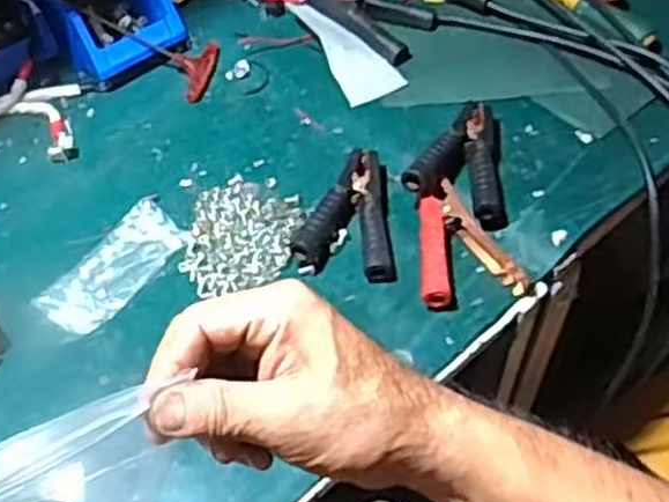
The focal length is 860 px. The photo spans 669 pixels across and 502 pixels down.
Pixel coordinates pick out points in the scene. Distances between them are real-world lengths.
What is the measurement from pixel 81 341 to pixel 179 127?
0.854ft

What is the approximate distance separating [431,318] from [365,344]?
0.347 metres

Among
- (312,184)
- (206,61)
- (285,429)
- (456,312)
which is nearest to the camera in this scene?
(285,429)

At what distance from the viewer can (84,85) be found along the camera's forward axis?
2.948 ft

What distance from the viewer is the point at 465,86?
88.6cm

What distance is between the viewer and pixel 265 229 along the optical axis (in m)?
0.777

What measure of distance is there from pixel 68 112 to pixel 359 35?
32.0cm

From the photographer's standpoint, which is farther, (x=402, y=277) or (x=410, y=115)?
(x=410, y=115)

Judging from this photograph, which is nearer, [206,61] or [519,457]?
[519,457]

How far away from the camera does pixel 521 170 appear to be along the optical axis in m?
0.831

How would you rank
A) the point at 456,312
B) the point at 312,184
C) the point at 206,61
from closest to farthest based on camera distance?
the point at 456,312
the point at 312,184
the point at 206,61

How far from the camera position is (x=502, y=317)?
73.7 cm

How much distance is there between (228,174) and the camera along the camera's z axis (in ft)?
2.697

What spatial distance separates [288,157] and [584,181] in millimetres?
273

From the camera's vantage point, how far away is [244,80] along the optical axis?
2.994 ft

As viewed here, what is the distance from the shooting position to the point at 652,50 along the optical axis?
2.965 feet

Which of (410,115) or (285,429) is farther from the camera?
(410,115)

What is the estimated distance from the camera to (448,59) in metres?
0.916

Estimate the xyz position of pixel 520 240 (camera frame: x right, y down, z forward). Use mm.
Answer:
(159, -10, 779)

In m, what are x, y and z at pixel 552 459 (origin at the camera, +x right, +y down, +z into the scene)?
(0.090, 0.088, 0.382)

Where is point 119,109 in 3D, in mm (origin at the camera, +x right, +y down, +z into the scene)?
(-226, -149, 881)

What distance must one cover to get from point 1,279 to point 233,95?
31.1 cm

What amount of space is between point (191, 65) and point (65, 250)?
0.257 metres
